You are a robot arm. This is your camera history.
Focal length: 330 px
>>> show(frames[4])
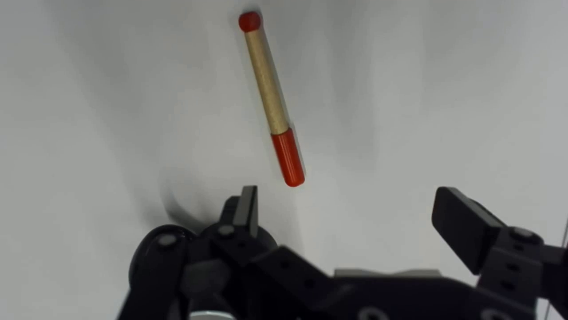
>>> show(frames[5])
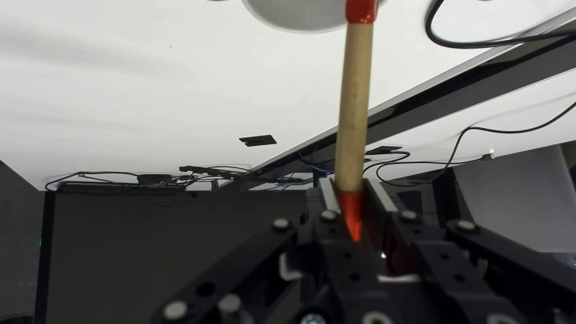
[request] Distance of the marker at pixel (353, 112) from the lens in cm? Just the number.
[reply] 15.2
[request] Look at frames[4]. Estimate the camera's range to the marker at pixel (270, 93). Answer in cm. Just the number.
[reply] 23.4
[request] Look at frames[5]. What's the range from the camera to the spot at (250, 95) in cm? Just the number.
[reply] 52.8
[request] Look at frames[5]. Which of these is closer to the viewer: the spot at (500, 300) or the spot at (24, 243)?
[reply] spot at (500, 300)
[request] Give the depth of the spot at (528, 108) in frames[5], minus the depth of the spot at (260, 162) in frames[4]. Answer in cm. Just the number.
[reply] 42.0
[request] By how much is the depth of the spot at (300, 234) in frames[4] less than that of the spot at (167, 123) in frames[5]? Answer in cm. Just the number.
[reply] 32.8
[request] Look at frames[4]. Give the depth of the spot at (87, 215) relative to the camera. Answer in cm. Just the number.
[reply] 29.5
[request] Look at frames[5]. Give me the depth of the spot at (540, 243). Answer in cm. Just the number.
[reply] 138.5
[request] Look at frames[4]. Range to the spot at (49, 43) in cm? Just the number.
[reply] 23.2
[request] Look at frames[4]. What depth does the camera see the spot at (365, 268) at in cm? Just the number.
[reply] 31.3
